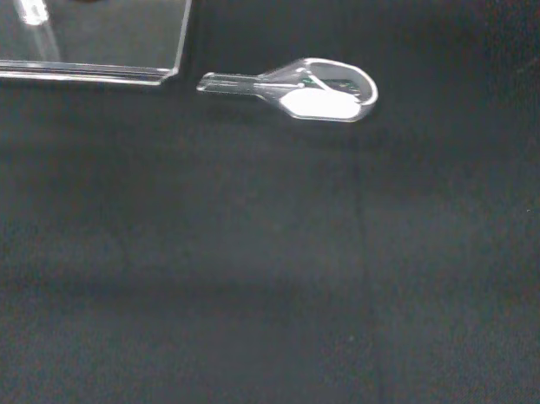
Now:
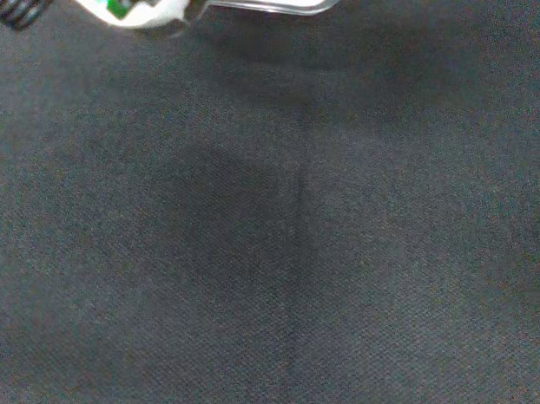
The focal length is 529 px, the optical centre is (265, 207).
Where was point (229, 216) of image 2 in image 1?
[330, 221]
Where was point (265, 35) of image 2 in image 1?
[329, 131]
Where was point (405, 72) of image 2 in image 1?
[402, 147]
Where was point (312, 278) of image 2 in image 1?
[373, 246]
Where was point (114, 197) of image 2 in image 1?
[276, 216]
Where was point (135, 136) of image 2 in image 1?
[278, 187]
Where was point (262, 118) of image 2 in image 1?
[336, 174]
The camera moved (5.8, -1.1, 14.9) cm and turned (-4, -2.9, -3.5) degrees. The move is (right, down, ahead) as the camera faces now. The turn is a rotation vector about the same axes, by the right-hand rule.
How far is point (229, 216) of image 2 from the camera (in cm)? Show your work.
Match in image 1: (330, 221)
Lens distortion: small
Corrected for the turn = (330, 221) rotated by (4, 2.9, 3.5) degrees = (358, 189)
Parallax in x = 358 - 229 = 129 px
Pixels from centre = 358 - 265 = 93 px
Depth = (focal length * move right - pixels from centre * move ahead) / parallax = (529 * 5.8 - 93 * 14.9) / 129 = (3068.2 - 1385.7) / 129 = 1682.5 / 129 = 13.0 cm
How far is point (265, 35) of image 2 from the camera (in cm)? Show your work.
Match in image 1: (329, 131)
Lens distortion: small
Corrected for the turn = (329, 131) rotated by (4, 2.9, 3.5) degrees = (363, 97)
Parallax in x = 363 - 265 = 98 px
Pixels from centre = 363 - 265 = 98 px
Depth = (focal length * move right - pixels from centre * move ahead) / parallax = (529 * 5.8 - 98 * 14.9) / 98 = (3068.2 - 1460.2) / 98 = 1608 / 98 = 16.4 cm
